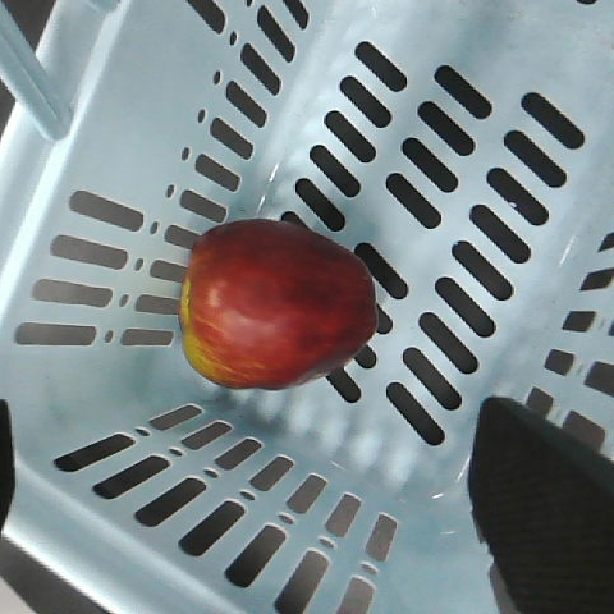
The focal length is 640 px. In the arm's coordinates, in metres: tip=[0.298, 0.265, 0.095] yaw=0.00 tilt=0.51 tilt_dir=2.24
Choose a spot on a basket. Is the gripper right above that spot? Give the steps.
Basket: at (464, 141)
Going straight down, the gripper lands at: (363, 361)
Offset right in the picture ≈ 0.045 m
Offset up in the picture ≈ 0.107 m
Picture right, in the arm's axes = (cos(yaw), sin(yaw)) = (cos(0.00), sin(0.00)) = (1.000, 0.000)
Picture up, in the arm's axes = (-sin(yaw), cos(yaw)) = (0.000, 1.000)
Move = offset right × picture right + offset up × picture up = 0.045 × (1.000, 0.000) + 0.107 × (0.000, 1.000) = (0.045, 0.107) m
Goal = tip + move = (0.298, 0.265) + (0.045, 0.107) = (0.343, 0.372) m
Length of the move = √(0.045² + 0.107²) = 0.116 m
Lined up (within 0.02 m)? 0.116 ≥ 0.02, so no
